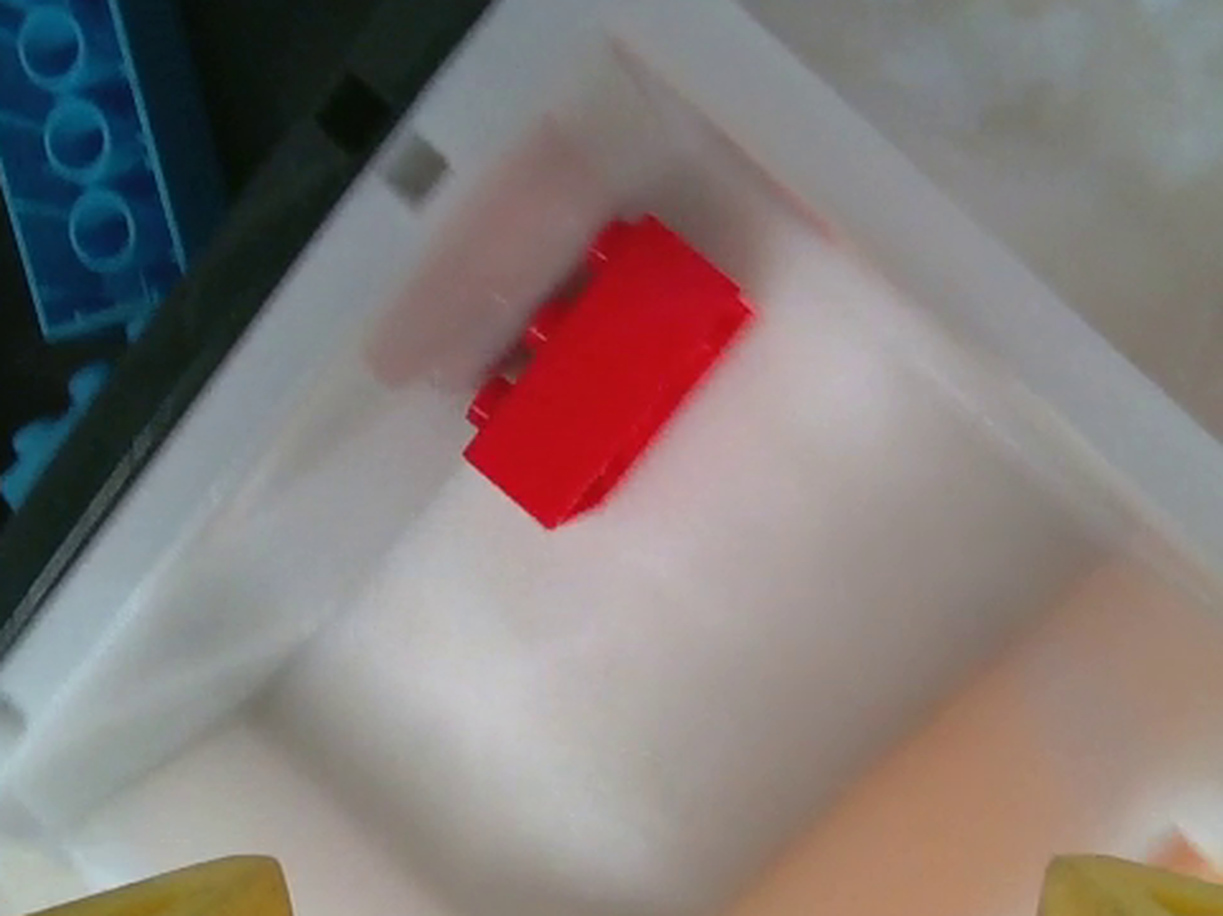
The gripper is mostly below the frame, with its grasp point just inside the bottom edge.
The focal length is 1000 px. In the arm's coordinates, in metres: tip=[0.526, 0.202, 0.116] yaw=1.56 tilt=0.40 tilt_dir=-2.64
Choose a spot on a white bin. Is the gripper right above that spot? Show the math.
White bin: at (685, 749)
Where the gripper would land: (766, 658)
Gap right in the picture ≈ -0.016 m
Gap up in the picture ≈ -0.019 m
Picture right, in the arm's axes = (cos(yaw), sin(yaw)) = (cos(1.56), sin(1.56)) = (0.011, 1.000)
Picture up, in the arm's axes = (-sin(yaw), cos(yaw)) = (-1.000, 0.011)
Move = gap right × picture right + gap up × picture up = -0.016 × (0.011, 1.000) + (-0.019) × (-1.000, 0.011) = (0.019, -0.016) m
Target = tip + move = (0.526, 0.202) + (0.019, -0.016) = (0.545, 0.186) m
Distance to move = √(0.019² + (-0.016)²) = 0.025 m
Lined up (within 0.02 m)? 0.025 ≥ 0.02, so no
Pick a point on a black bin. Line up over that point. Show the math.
Black bin: at (153, 403)
Where the gripper would land: (766, 658)
Gap right in the picture ≈ -0.068 m
Gap up in the picture ≈ 0.047 m
Picture right, in the arm's axes = (cos(yaw), sin(yaw)) = (cos(1.56), sin(1.56)) = (0.011, 1.000)
Picture up, in the arm's axes = (-sin(yaw), cos(yaw)) = (-1.000, 0.011)
Move = gap right × picture right + gap up × picture up = -0.068 × (0.011, 1.000) + 0.047 × (-1.000, 0.011) = (-0.048, -0.067) m
Target = tip + move = (0.526, 0.202) + (-0.048, -0.067) = (0.478, 0.135) m
Distance to move = √((-0.048)² + (-0.067)²) = 0.082 m
Already lined up (within 0.02 m)? 0.082 ≥ 0.02, so no
